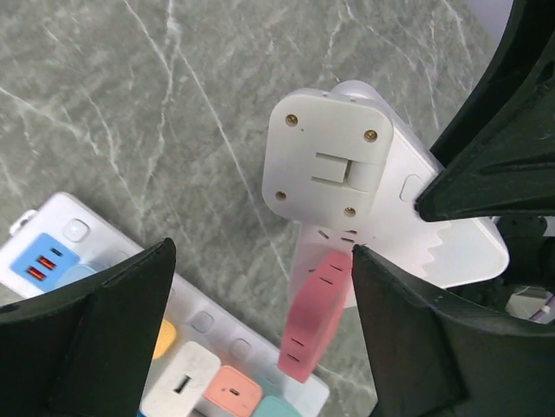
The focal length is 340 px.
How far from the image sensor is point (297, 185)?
166mm

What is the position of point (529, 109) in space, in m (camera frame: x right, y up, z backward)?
(0.099, 0.040, -0.131)

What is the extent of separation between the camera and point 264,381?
11.46 inches

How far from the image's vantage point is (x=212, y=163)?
33.6 centimetres

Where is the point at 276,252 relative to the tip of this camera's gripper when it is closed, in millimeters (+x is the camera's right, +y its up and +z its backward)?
(6, -25, -200)

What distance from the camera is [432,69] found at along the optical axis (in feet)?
1.477

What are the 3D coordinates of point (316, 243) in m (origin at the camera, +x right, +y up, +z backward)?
(0.022, -0.018, -0.185)

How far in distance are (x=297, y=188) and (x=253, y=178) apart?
18.7 centimetres

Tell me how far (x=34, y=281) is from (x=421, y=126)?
0.441m

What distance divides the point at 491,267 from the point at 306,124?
12.9cm

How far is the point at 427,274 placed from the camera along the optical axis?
7.59 inches

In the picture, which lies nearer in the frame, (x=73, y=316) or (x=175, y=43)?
(x=73, y=316)

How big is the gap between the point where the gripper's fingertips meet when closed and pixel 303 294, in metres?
0.043

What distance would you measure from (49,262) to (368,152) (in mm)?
246

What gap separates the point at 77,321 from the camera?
7.8cm

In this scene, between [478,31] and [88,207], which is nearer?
[88,207]

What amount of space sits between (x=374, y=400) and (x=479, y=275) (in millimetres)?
254

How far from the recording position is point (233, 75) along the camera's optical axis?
1.158 ft

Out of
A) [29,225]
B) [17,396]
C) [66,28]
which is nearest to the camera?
[17,396]

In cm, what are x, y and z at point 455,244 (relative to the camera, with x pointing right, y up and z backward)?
(9.6, -1.8, -18.0)

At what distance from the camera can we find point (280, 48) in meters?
0.375

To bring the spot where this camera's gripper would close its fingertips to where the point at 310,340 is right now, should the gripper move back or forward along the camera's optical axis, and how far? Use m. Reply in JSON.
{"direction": "forward", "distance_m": 0.023}

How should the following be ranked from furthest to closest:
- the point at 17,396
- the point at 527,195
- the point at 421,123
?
the point at 421,123 → the point at 527,195 → the point at 17,396

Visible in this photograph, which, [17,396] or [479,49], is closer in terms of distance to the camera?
[17,396]

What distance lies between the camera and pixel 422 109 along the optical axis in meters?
0.437

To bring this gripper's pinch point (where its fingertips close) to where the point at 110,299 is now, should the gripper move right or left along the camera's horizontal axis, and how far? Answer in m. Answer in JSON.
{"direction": "left", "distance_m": 0.040}
